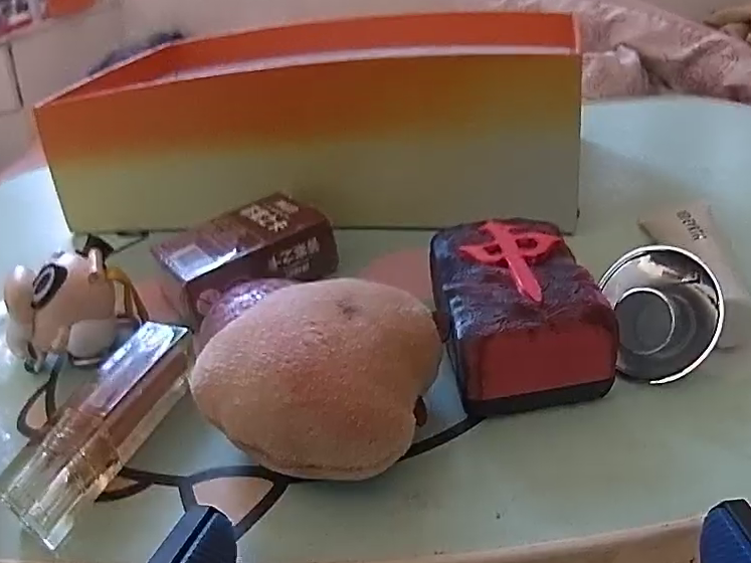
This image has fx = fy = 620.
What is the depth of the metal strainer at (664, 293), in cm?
16.6
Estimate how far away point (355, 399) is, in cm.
12.1
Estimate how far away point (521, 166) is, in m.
0.220
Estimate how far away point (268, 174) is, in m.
0.222
